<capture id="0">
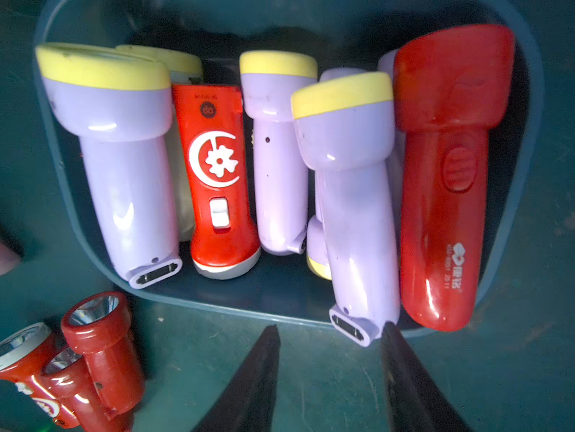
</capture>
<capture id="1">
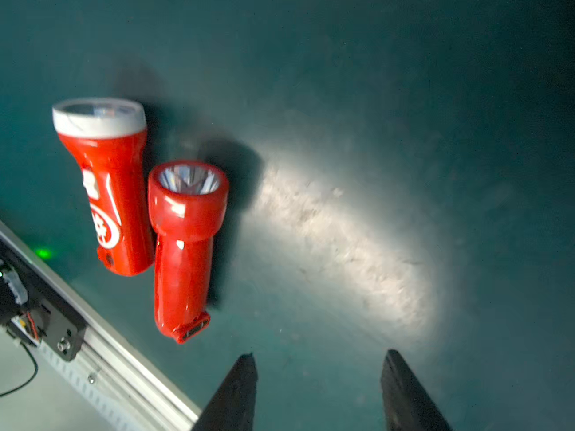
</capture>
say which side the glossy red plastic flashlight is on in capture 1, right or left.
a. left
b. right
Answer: a
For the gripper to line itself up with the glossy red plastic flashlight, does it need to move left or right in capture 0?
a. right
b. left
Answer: a
